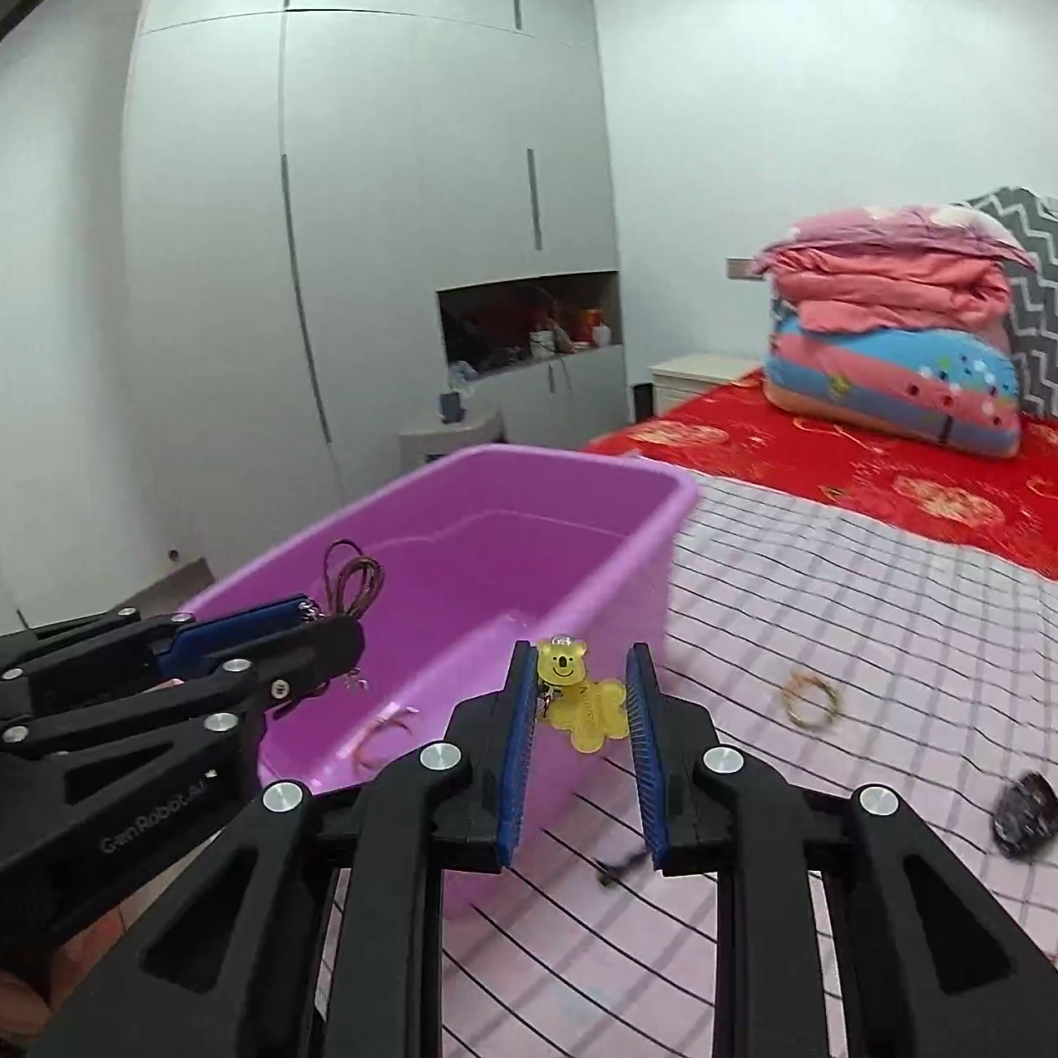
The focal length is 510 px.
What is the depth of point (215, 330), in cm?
109.9
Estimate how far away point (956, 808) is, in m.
0.28
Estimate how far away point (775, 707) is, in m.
0.41
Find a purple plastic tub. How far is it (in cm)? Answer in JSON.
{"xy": [495, 545], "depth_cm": 51.8}
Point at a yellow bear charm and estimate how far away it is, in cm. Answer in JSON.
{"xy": [587, 710], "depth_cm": 11.1}
